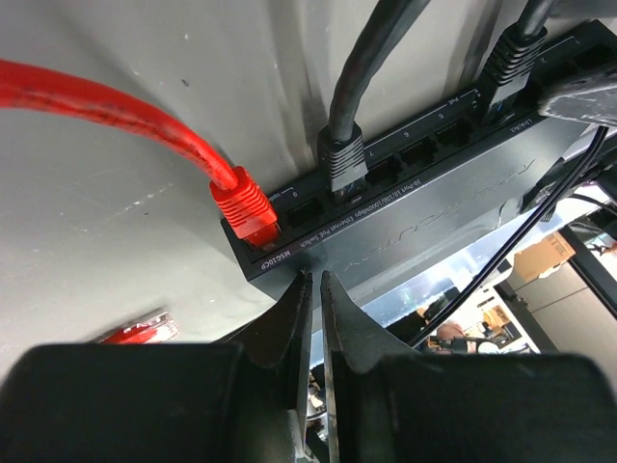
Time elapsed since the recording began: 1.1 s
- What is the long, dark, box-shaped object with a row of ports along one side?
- It appears to be a network switch.
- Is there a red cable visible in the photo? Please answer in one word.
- Yes
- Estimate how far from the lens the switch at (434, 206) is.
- 5.9 inches
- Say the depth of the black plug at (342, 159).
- 4.0 inches
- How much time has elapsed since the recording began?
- 1.1 seconds
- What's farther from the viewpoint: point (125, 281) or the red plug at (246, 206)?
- Point (125, 281)
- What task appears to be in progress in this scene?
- The gripper appears to be plugging in or unplugging network cables.
